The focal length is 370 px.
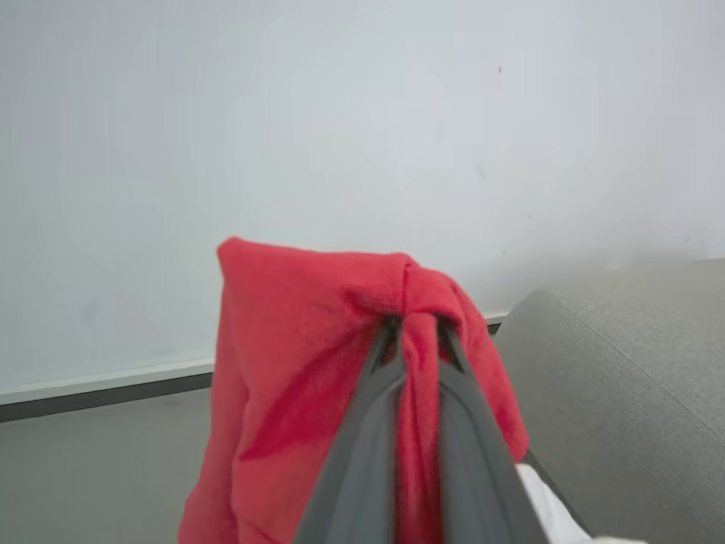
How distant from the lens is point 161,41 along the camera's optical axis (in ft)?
1.454

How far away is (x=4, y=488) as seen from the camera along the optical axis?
1.749 feet

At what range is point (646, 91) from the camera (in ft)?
2.274

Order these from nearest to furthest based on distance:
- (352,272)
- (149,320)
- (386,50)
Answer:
(352,272), (386,50), (149,320)

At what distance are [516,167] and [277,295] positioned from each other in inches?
27.86

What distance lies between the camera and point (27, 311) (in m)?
0.550

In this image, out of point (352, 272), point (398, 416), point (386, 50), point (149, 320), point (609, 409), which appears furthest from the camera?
point (149, 320)

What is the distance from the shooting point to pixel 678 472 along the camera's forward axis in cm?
34.5

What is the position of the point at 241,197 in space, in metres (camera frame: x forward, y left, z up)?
(0.564, 0.175, 0.108)

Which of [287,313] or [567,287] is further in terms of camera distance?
[567,287]

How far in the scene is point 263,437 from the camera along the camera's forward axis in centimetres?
10.2

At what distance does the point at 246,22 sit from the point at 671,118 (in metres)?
0.893

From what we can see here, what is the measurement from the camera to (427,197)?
0.668m

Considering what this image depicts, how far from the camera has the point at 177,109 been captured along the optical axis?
48.3 cm

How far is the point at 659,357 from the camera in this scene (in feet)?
1.349

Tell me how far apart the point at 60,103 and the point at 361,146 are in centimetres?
36.5

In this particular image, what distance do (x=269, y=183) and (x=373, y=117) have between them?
18.3 cm

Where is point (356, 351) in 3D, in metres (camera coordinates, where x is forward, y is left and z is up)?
(0.094, 0.001, -0.020)

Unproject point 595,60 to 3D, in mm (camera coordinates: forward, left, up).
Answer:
(624, -420, 385)

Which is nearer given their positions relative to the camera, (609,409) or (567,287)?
(609,409)

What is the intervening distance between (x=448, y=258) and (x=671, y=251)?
0.868 metres

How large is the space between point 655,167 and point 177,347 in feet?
3.680
